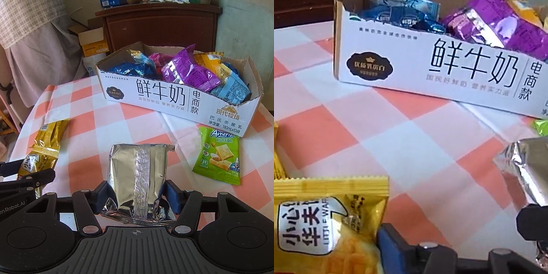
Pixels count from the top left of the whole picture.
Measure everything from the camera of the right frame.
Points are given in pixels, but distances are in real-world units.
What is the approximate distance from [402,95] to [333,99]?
0.217 feet

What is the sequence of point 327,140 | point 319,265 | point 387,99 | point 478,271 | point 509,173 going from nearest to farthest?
point 478,271 < point 319,265 < point 509,173 < point 327,140 < point 387,99

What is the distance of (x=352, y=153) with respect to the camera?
0.256 metres

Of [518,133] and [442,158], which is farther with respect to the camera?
[518,133]

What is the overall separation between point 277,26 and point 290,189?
22.00 inches

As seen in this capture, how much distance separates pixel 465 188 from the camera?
0.839 ft

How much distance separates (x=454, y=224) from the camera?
23.0cm

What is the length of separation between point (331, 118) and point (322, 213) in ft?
0.500

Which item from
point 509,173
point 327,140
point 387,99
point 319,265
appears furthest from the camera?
point 387,99

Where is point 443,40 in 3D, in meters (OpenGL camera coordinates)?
(0.031, 0.083, -0.285)

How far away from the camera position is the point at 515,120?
334 millimetres

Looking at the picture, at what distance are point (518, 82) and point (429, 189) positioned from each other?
0.142 metres

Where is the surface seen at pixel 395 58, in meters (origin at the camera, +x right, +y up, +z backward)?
(-0.012, 0.070, -0.299)

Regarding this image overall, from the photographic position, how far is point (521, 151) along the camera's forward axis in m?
0.194

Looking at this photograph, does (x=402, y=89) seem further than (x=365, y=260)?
Yes

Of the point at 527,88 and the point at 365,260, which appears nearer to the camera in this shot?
the point at 365,260

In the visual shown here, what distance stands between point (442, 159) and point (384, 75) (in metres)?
0.098

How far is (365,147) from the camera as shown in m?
0.263

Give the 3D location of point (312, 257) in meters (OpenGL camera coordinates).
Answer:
(-0.039, -0.049, -0.127)

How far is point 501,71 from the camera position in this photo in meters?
0.304

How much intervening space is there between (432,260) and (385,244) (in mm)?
39

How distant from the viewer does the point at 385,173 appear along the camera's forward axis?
24.9 cm

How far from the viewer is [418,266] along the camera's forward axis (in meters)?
0.106
